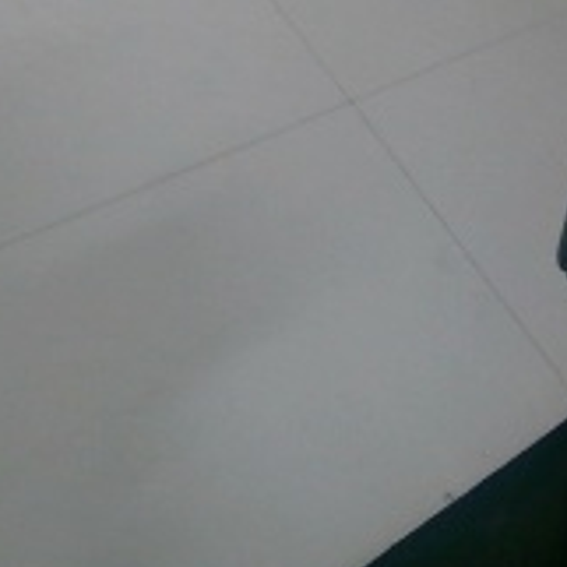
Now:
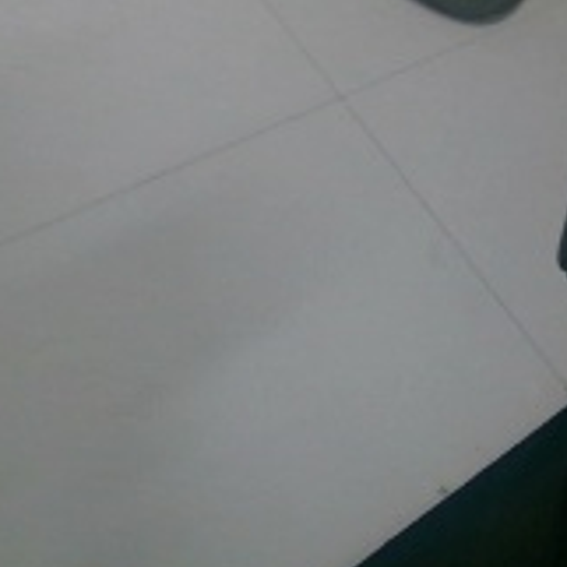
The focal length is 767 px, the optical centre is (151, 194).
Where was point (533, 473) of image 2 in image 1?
[539, 480]
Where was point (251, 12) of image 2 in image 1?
[261, 16]
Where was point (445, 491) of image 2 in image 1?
[451, 496]
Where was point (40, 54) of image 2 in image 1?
[50, 55]
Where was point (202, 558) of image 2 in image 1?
[207, 559]
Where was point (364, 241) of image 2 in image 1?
[371, 245]
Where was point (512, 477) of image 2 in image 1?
[518, 483]
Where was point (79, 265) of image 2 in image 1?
[86, 265]
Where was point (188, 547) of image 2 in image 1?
[193, 548]
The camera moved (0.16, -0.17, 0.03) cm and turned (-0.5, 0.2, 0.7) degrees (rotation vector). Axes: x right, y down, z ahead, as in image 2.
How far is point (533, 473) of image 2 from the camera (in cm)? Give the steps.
Same point in image 1: (539, 480)
Lens distortion: small
Corrected for the turn = (539, 480) rotated by (0.5, -0.2, -0.7) degrees = (538, 467)
Disparity in y = 467 - 473 = -6 px, too small to triangulate
Estimated depth: about 19.2 cm
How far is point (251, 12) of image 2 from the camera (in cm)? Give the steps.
Same point in image 1: (261, 16)
Lens distortion: small
Corrected for the turn = (261, 16) rotated by (0.5, -0.2, -0.7) degrees = (256, 8)
Disparity in x = 256 - 251 = 5 px, too small to triangulate
Estimated depth: about 25.4 cm
